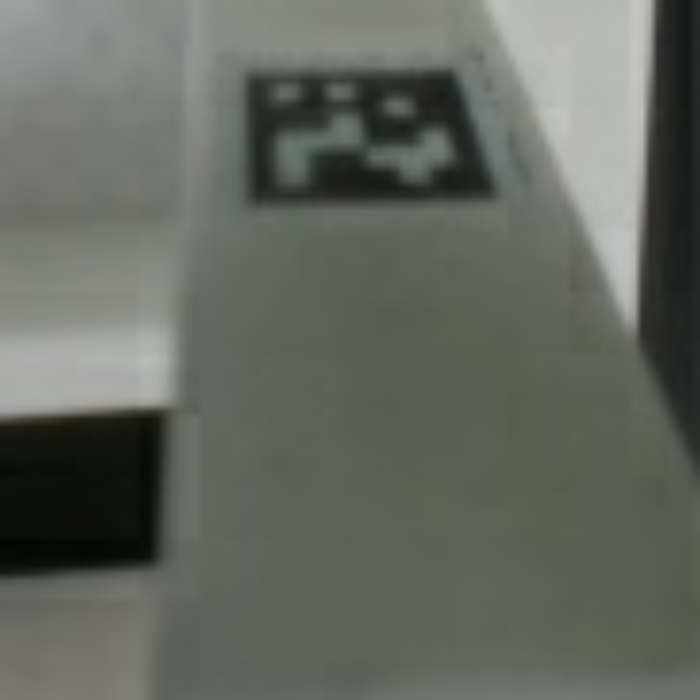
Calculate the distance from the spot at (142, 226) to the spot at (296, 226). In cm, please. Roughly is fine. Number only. 10
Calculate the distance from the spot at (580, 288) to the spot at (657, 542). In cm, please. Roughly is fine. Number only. 2
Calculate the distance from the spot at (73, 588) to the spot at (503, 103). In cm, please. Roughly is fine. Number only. 11
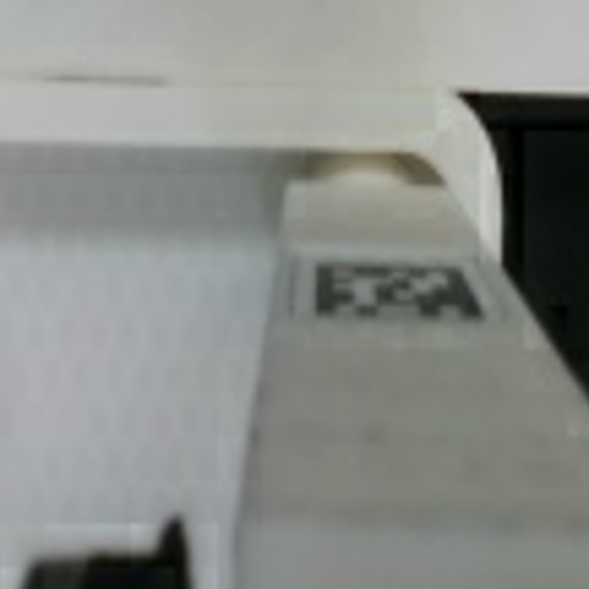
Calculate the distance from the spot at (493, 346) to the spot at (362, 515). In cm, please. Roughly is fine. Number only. 3
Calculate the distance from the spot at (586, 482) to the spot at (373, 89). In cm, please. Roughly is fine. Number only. 10
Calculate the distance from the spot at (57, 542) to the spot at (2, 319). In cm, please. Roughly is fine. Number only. 3
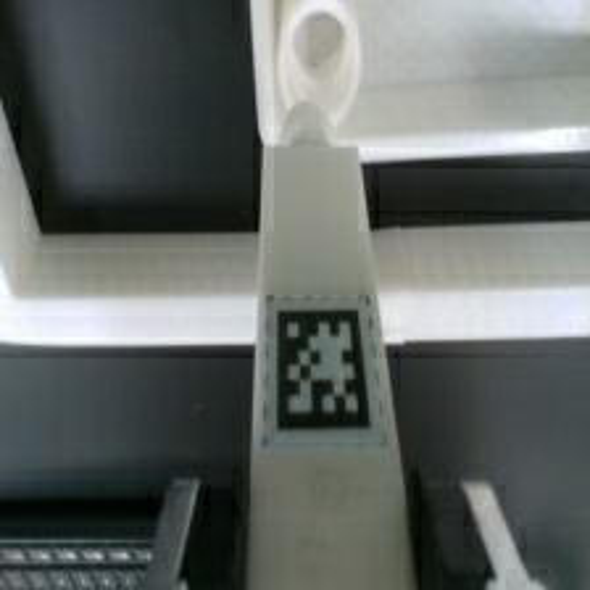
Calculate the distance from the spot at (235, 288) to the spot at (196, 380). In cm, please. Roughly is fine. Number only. 8
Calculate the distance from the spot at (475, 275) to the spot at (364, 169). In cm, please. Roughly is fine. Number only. 6
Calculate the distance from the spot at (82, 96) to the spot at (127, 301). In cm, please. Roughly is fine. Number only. 6
